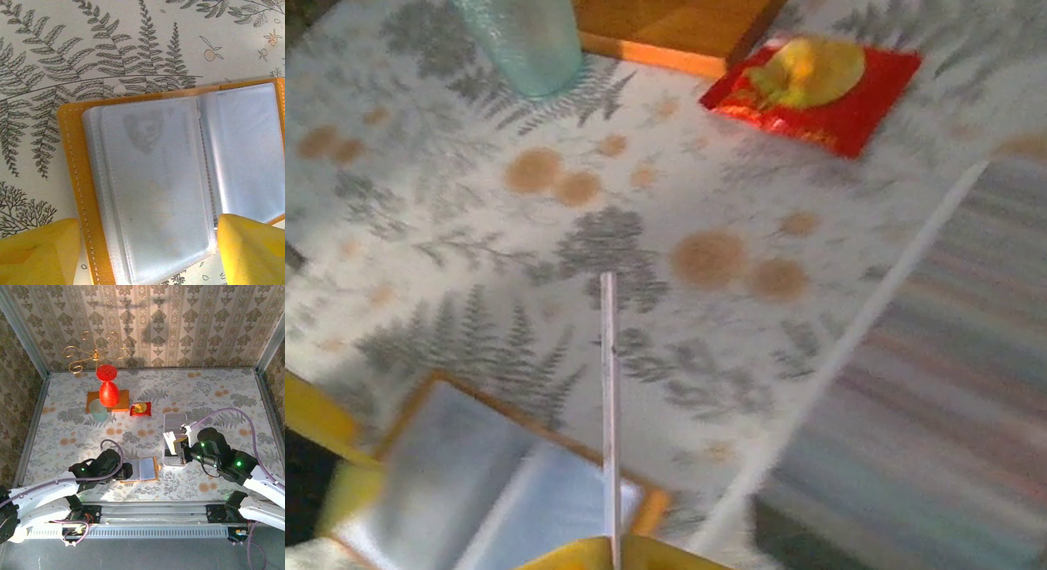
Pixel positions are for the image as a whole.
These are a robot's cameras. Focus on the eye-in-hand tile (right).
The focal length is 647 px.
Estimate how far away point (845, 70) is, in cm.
36.6
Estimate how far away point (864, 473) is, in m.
0.23
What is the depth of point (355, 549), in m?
0.33
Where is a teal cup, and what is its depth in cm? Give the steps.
Pixel: (513, 1)
Endpoints: (466, 24), (570, 1)
Apparent size = √((570 - 466)² + (24 - 1)²) = 107 px
Physical size ≈ 7.0 cm
Depth = focal length × physical size / apparent size = 647 × 7.0 / 107 = 42.3 cm
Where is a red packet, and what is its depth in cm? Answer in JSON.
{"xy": [809, 83], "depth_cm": 36.8}
